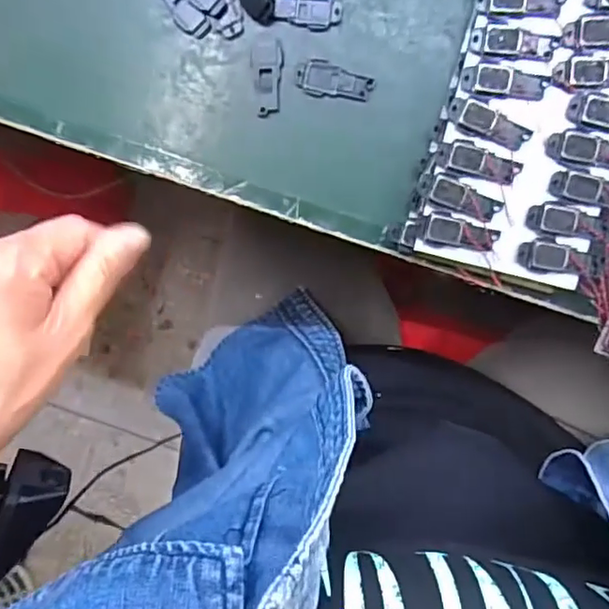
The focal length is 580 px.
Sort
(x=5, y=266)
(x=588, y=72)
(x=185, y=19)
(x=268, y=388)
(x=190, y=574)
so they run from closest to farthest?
(x=190, y=574), (x=5, y=266), (x=588, y=72), (x=185, y=19), (x=268, y=388)

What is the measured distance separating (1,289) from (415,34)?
0.229m

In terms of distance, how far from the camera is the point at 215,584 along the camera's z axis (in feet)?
0.560

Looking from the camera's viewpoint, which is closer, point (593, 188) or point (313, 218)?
point (593, 188)

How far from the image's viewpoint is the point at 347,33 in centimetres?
29.5

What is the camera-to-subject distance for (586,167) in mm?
273

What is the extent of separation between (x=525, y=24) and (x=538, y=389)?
1.070 feet

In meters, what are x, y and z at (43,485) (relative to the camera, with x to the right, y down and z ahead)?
(-0.129, 0.089, 0.284)

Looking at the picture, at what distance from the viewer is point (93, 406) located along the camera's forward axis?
109.5 centimetres

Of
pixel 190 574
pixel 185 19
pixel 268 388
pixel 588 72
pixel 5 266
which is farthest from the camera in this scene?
pixel 268 388

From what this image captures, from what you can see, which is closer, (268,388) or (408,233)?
(408,233)

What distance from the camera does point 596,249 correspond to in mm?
279

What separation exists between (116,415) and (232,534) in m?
0.980

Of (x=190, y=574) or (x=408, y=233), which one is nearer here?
(x=190, y=574)

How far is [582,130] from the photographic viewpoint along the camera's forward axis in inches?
10.67

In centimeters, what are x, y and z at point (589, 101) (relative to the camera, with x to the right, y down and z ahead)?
(13.3, -9.5, 26.9)

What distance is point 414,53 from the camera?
0.292 meters

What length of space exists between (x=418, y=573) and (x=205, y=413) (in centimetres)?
29.1

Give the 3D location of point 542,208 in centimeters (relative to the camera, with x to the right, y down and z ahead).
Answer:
(11.4, -4.6, 27.7)

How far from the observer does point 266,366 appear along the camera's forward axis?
0.433 meters

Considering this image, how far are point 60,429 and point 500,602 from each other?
1.049m

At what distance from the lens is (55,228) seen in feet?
0.836

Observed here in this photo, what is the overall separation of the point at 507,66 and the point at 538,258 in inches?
3.62
